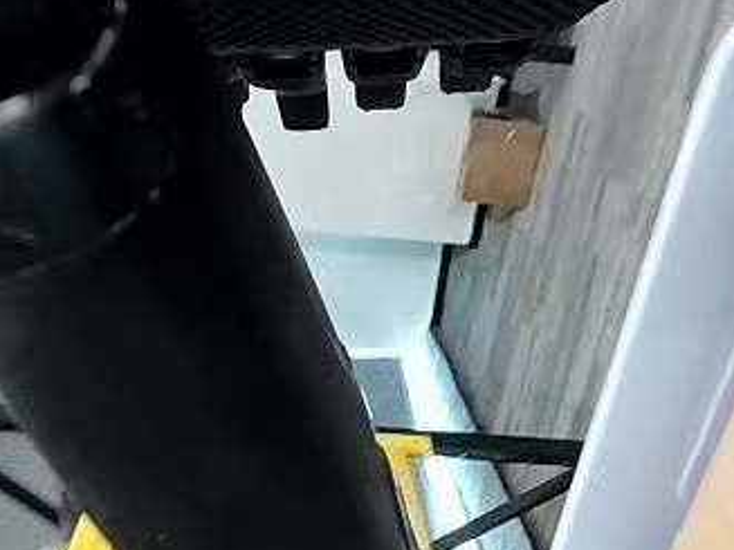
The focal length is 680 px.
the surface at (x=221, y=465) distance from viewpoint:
6.9 cm.
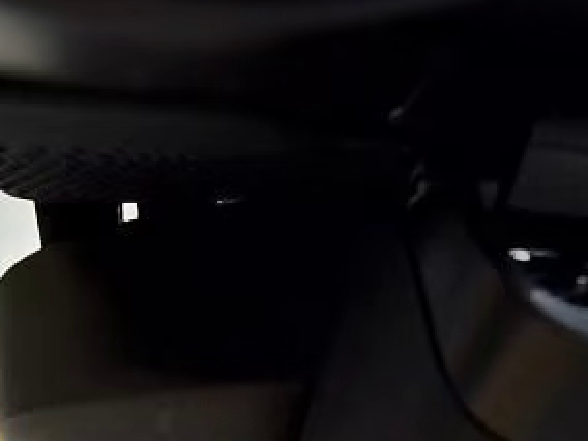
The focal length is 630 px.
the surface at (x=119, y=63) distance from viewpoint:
5.7 cm.
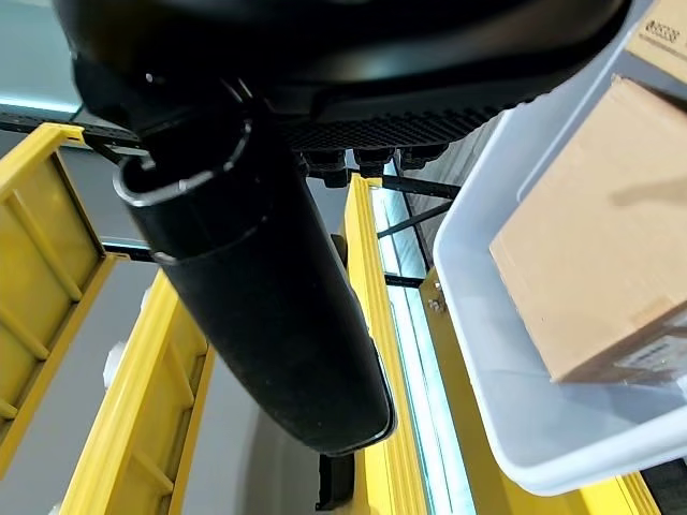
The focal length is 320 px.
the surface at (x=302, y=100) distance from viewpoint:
5.2 cm.
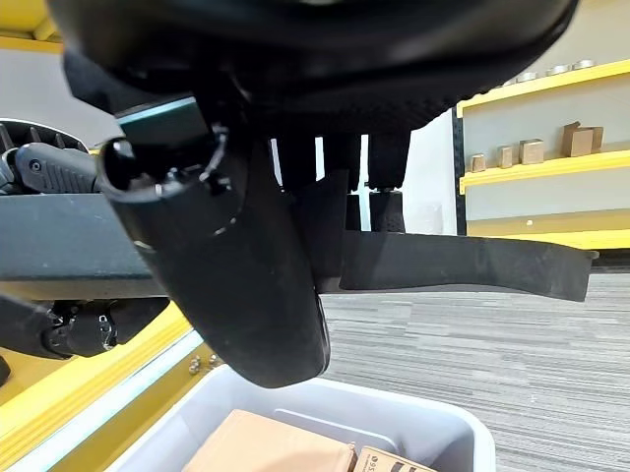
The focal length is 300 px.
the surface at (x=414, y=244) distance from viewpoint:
10.5 cm.
